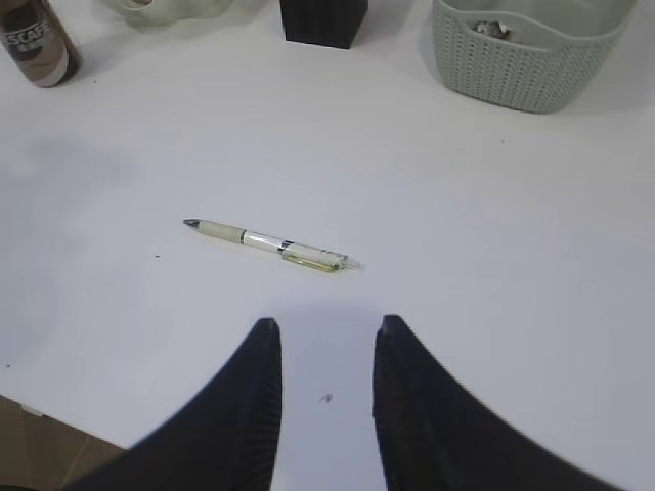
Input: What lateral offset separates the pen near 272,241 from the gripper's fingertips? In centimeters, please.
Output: left 3.6 centimeters
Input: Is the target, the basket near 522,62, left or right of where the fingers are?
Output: right
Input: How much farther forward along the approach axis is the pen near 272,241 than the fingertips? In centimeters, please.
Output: 25.1 centimeters
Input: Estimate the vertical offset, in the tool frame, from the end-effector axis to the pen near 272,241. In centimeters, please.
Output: down 10.0 centimeters
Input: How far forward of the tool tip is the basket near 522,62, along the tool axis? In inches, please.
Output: 12.2 inches
